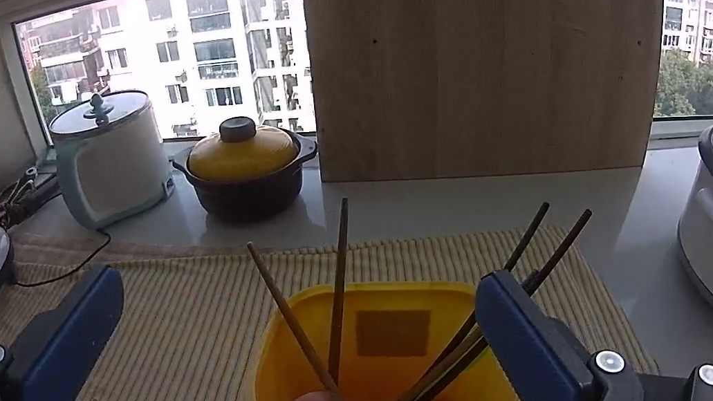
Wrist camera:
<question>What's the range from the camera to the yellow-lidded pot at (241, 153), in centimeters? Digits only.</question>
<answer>54.3</answer>
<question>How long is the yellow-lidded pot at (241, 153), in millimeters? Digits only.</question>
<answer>143</answer>
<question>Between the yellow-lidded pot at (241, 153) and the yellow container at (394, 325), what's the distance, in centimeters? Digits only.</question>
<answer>33.3</answer>
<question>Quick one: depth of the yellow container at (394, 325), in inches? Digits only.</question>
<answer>10.2</answer>
